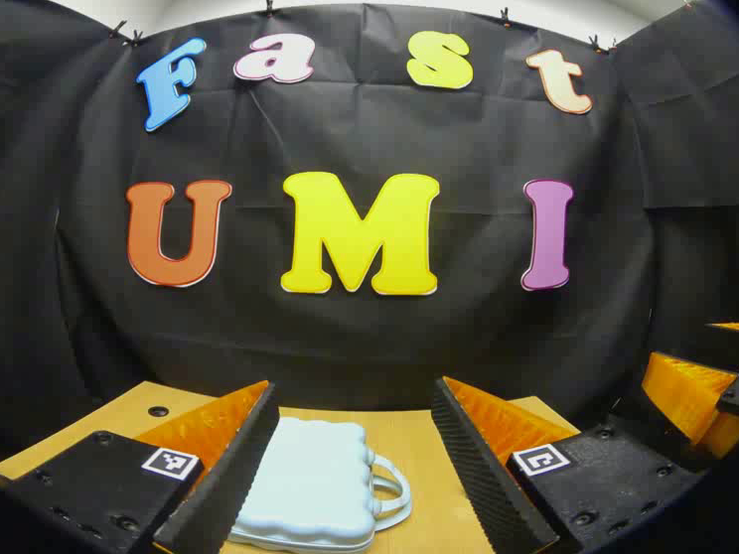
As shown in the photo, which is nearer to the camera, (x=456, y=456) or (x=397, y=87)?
(x=456, y=456)

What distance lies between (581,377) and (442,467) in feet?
1.611

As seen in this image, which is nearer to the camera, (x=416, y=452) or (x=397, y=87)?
(x=416, y=452)

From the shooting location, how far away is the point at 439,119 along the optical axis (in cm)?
63.9

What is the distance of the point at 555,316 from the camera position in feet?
2.259

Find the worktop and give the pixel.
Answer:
(422, 553)

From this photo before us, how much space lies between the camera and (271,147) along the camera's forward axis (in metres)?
0.627

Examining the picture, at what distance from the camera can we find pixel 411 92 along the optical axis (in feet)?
2.066

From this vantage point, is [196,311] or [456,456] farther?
[196,311]

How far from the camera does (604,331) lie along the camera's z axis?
65.2cm

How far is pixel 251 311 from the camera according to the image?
658 mm

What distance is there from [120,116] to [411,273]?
37.13 inches

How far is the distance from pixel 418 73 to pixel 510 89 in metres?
0.256

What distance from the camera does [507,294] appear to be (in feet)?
2.214

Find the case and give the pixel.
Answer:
(313, 493)

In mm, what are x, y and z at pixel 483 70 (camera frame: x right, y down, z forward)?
(314, -614, 630)

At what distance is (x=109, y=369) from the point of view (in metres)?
0.646

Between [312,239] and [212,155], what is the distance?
0.342 meters

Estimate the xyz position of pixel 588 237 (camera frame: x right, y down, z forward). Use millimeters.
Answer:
(562, -98, 660)
